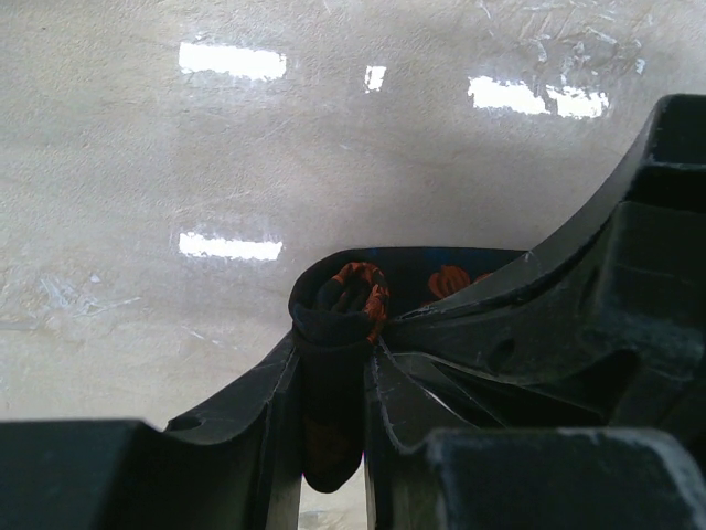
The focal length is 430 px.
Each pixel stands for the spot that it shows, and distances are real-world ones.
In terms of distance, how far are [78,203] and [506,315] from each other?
0.170 metres

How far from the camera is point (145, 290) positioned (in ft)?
0.612

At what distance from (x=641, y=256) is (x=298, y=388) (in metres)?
0.083

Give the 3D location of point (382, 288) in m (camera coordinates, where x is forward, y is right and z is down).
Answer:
(0.148, 0.008, 0.007)

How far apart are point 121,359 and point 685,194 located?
0.213m

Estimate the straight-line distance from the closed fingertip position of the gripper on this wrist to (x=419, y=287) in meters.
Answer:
0.048

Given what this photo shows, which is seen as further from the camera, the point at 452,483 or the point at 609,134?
the point at 609,134

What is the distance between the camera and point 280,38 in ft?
0.521

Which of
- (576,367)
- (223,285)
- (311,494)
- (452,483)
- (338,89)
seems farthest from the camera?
(311,494)

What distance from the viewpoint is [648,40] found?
165mm

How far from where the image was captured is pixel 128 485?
1.42 inches

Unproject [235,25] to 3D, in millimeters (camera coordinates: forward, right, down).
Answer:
(157, -46, -89)

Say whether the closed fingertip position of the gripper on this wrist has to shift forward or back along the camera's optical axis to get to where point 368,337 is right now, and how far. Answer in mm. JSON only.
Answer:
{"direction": "back", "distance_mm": 29}

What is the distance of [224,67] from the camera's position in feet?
0.528

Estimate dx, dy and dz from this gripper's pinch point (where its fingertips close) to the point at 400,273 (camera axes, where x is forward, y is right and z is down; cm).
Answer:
(3.0, 2.5, -2.2)

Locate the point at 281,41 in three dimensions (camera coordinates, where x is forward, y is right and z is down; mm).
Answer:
(159, -29, -85)

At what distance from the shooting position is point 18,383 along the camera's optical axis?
0.198 meters

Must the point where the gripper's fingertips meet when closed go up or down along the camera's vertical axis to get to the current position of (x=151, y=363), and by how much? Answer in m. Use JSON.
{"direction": "down", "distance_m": 0.020}

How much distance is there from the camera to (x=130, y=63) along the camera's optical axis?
15.9 cm

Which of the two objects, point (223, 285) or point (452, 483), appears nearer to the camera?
point (452, 483)

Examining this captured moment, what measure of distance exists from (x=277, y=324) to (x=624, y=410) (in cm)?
15.2

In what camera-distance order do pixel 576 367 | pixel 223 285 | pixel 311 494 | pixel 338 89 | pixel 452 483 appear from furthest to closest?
pixel 311 494 > pixel 223 285 > pixel 338 89 > pixel 576 367 > pixel 452 483

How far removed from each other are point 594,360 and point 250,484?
5.4 cm

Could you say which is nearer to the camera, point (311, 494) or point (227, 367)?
point (227, 367)

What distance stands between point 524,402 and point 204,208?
139mm

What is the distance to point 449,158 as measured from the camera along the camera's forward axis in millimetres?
175

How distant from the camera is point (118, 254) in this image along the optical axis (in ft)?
0.594
